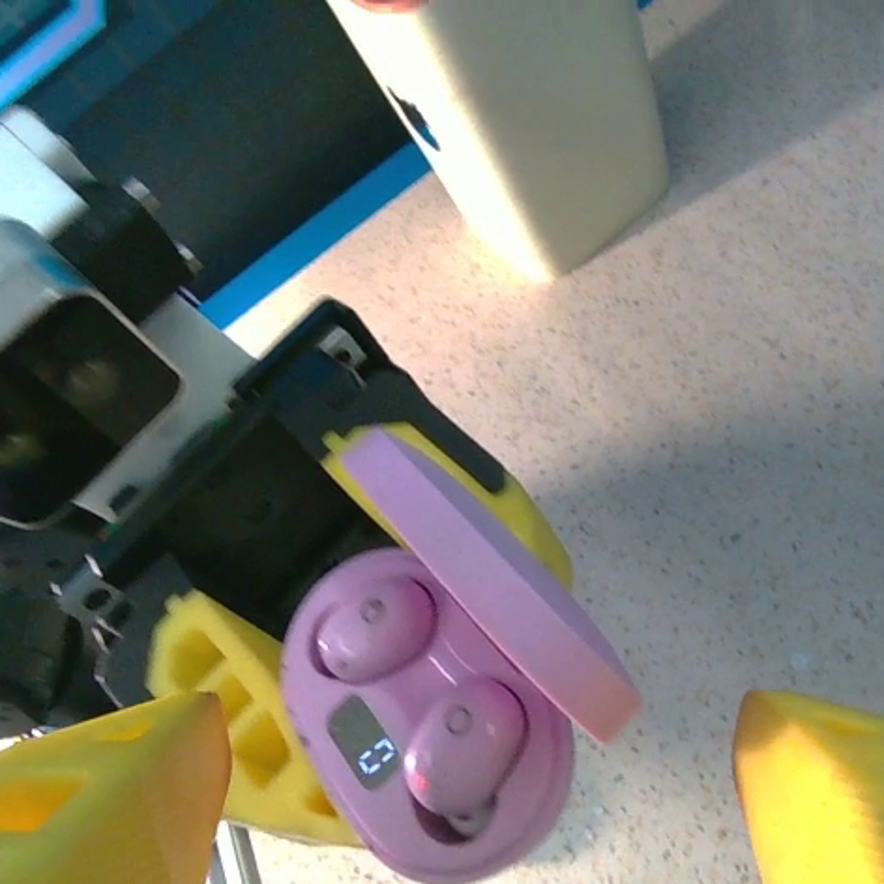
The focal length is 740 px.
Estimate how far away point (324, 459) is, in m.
0.153
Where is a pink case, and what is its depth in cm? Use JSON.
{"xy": [514, 628], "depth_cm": 8.8}
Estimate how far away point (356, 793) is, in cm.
11.8
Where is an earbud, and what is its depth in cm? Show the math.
Position in the image: (381, 628)
Endpoints: (329, 668), (426, 593)
Apparent size = √((426 − 329)² + (668 − 593)²) = 123 px
True size ≈ 2.1 cm
Depth = focal length × true size ÷ apparent size = 740 × 2.1 ÷ 123 = 12.6 cm
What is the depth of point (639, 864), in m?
0.308
